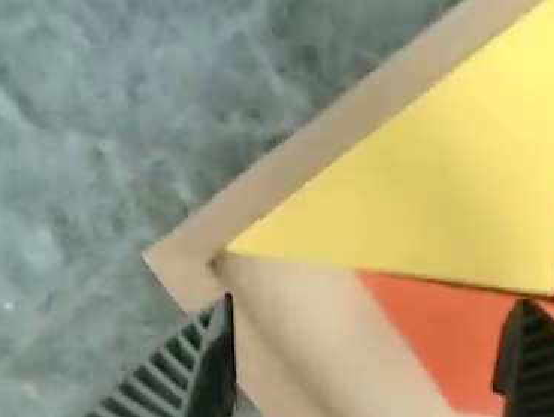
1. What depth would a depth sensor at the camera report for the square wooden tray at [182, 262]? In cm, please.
13.8 centimetres
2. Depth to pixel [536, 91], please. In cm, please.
13.4 centimetres
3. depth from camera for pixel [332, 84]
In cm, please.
14.2 centimetres
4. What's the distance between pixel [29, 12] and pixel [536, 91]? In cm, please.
10.5 centimetres
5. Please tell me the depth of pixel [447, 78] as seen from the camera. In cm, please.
13.5 centimetres
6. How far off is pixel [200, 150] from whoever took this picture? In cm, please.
14.3 centimetres
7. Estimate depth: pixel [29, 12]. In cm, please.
14.5 centimetres
